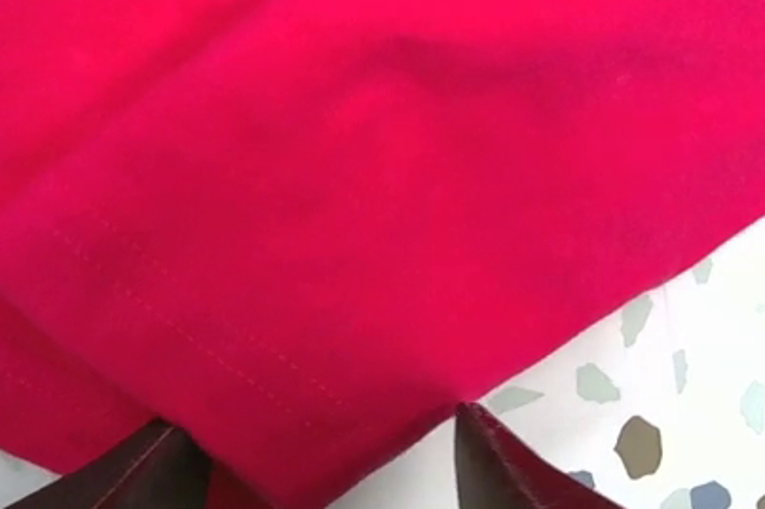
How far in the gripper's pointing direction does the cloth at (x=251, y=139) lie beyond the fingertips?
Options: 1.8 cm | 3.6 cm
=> 3.6 cm
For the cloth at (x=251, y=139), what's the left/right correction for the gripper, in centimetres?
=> 1.4 cm to the left
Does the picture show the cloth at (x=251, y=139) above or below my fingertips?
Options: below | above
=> above
